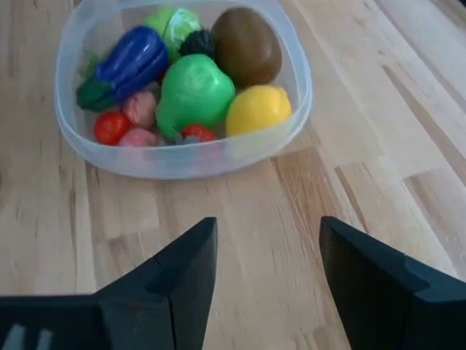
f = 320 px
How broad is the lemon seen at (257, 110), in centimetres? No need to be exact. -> That'd be about 3 cm.
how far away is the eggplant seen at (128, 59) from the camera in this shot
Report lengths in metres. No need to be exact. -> Close to 0.21 m.
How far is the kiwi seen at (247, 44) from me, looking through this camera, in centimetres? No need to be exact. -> It's about 22 cm away.
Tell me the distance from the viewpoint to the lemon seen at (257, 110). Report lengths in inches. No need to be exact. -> Maybe 8 in.
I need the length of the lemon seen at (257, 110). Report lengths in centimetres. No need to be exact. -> around 4 cm
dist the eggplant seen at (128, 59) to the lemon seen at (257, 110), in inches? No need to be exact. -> It comes to 4 in.
